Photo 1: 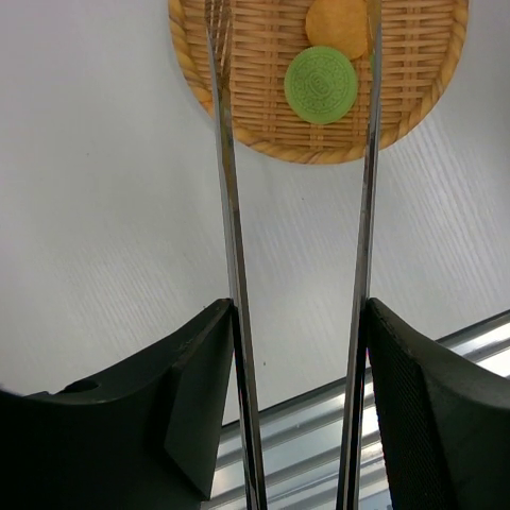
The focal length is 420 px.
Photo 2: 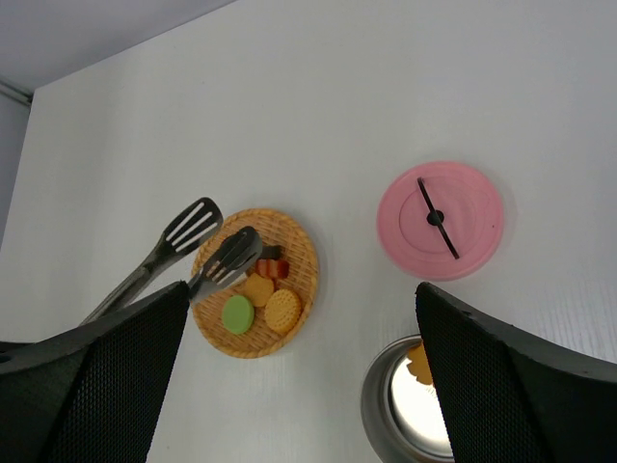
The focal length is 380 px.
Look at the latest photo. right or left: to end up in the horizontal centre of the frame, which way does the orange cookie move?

left

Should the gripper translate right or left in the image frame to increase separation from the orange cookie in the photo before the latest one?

left

